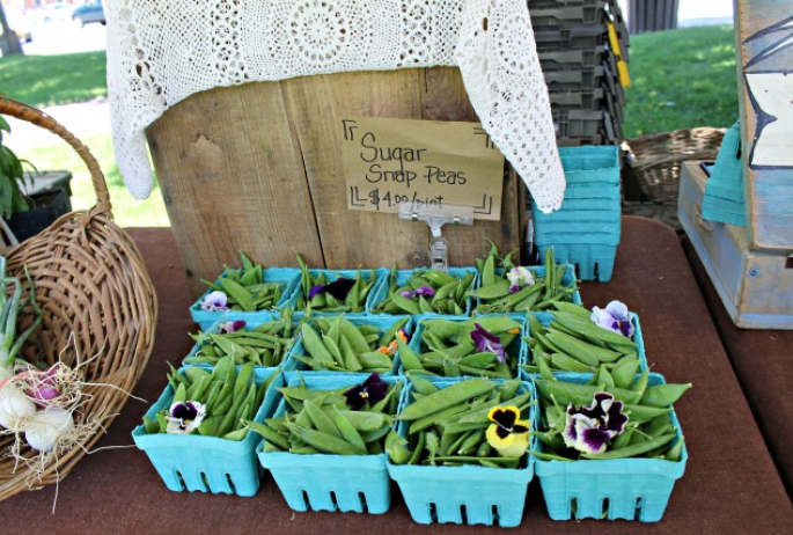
Input: Which one is more in the foreground, the pile of snap peas at (637,408) or the handwritten paper sign at (420,166)?
Output: the pile of snap peas
Input: What distance is there between the pile of snap peas at (637,408) and the wicker basket at (669,158)?
Output: approximately 90.6 centimeters
Input: How far into the scene is the wicker basket at (669,158), counting from the camera?
Output: approximately 164.2 centimeters
Input: I'd like the distance from the camera to the green pea pod at (632,448).
Output: approximately 78.6 centimeters
